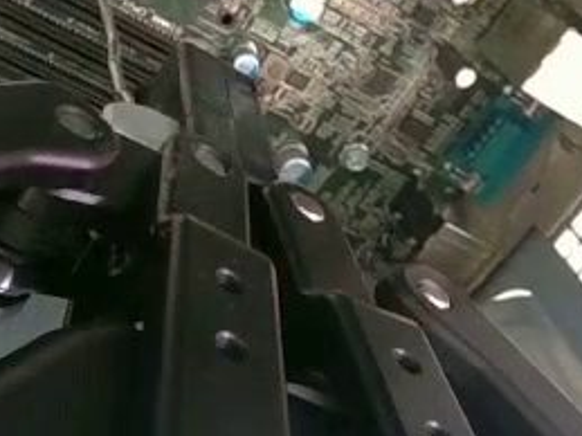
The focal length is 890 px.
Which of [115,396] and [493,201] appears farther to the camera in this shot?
[493,201]

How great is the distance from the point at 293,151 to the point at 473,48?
52mm

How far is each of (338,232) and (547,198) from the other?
4.64 inches

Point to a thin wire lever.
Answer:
(106, 16)

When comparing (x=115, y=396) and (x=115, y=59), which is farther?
(x=115, y=59)

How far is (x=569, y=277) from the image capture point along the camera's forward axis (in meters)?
0.215

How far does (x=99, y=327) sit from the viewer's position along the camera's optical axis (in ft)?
0.287

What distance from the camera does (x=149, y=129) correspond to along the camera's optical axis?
0.129 meters

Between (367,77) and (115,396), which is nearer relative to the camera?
(115,396)

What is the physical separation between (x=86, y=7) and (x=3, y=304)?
120 millimetres

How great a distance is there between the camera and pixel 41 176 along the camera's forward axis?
0.100 metres

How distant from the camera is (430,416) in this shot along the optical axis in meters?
0.090

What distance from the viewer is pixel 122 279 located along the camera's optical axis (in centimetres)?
10.3

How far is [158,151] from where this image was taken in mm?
122

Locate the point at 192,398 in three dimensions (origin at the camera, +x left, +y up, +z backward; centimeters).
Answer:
(0.8, -1.5, -7.4)

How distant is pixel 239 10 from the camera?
0.713ft

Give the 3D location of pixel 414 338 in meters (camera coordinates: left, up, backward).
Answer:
(-0.013, -0.013, -0.103)
